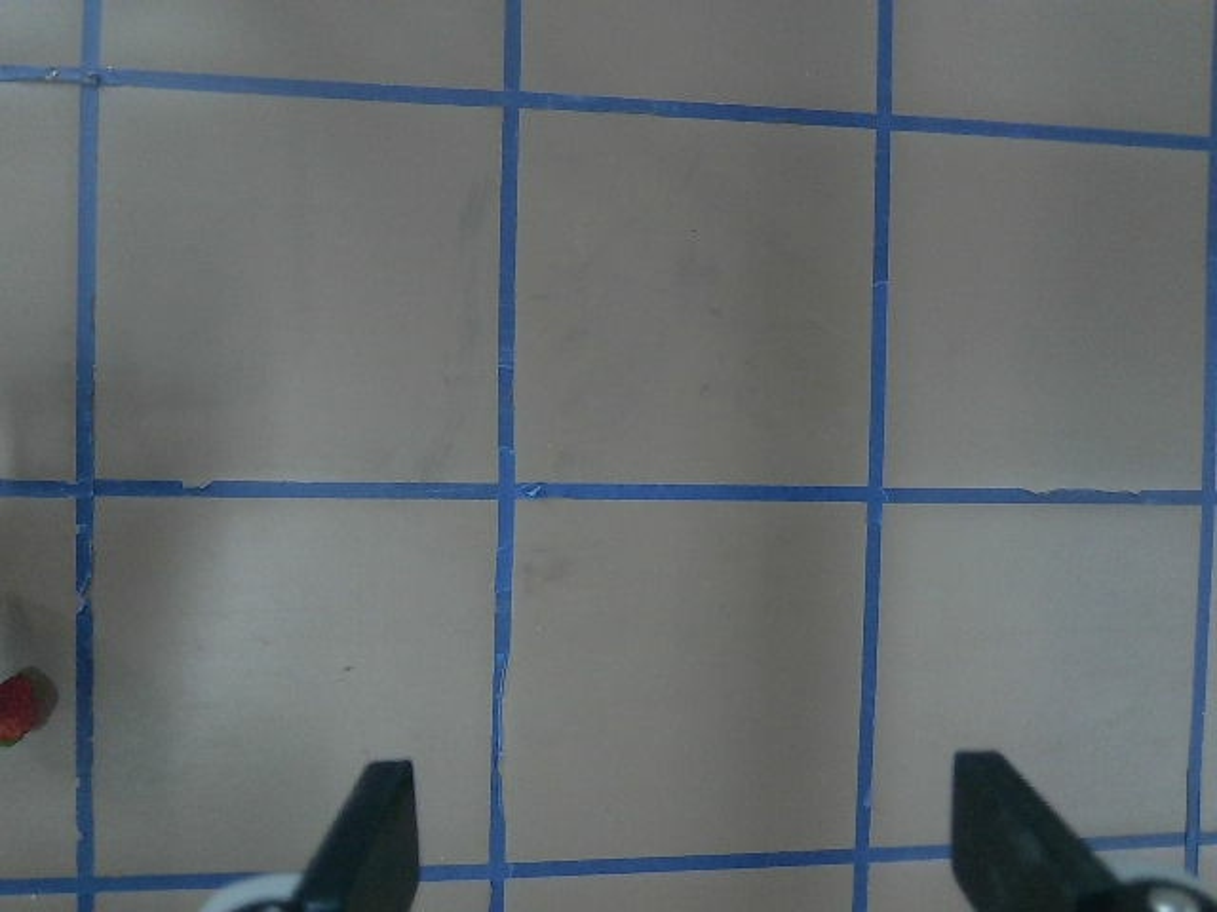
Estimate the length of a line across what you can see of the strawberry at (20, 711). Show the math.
Real size: about 3.7 cm
Edges: (20, 673), (20, 740)
Apparent size = 740 - 673 = 67 px
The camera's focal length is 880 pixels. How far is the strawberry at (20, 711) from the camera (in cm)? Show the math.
Distance = focal length * real size / apparent size = 880 * 3.7 / 67 = 48.6 cm
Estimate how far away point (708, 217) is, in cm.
54.7
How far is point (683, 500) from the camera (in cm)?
55.0
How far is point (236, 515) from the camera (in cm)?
51.8
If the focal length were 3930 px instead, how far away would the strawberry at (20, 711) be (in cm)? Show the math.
Distance = focal length * real size / apparent size = 3930 * 3.7 / 67 = 217.0 cm
